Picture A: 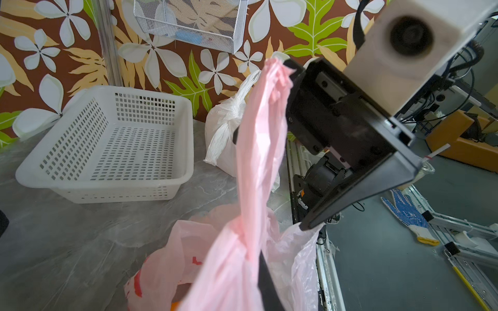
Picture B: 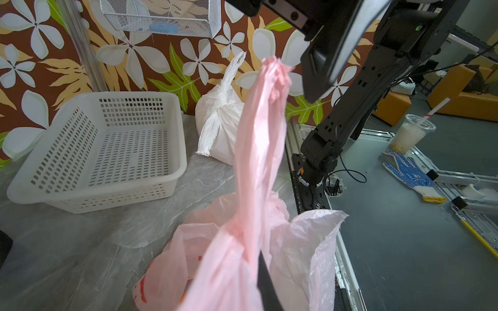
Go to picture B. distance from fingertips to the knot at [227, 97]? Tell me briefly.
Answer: Measured from the fingertips, the knot at [227, 97] is 44.7cm away.
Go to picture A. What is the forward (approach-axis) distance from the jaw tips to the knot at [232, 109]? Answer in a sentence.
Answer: The approach-axis offset between the TCP and the knot at [232, 109] is 43.0cm.
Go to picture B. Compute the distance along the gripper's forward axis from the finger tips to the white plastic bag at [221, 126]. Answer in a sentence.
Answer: Along the tool axis, the white plastic bag at [221, 126] sits beyond the tool tip by 38.0cm.
